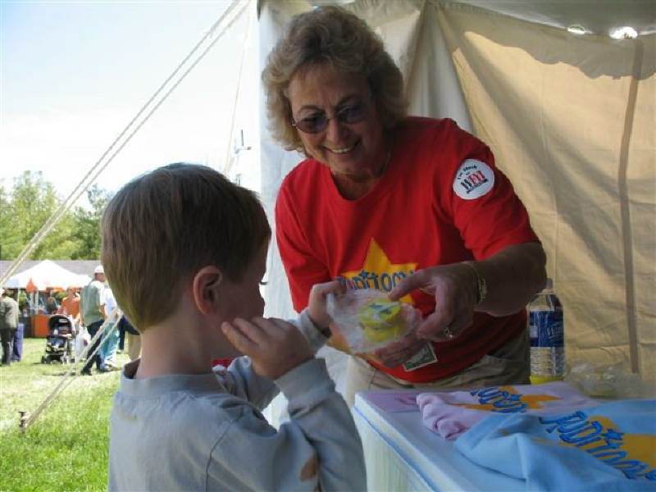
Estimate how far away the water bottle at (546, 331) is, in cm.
150.1
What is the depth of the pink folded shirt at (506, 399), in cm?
111.3
